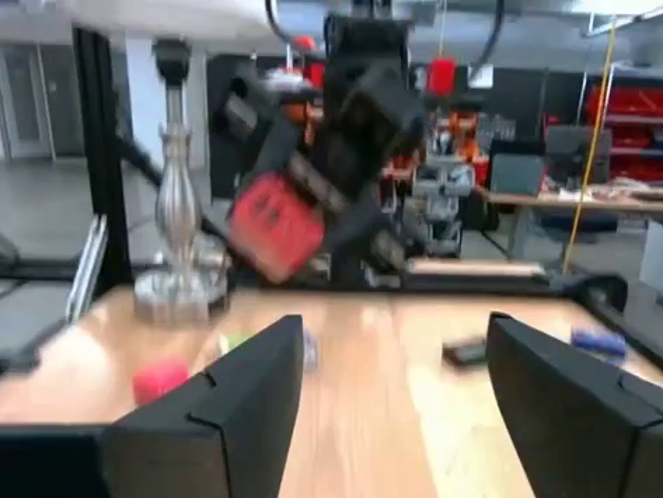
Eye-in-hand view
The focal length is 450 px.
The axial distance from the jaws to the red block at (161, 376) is 0.240 meters.
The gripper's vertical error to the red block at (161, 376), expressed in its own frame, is 0.187 meters down.
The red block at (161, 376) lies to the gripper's left.
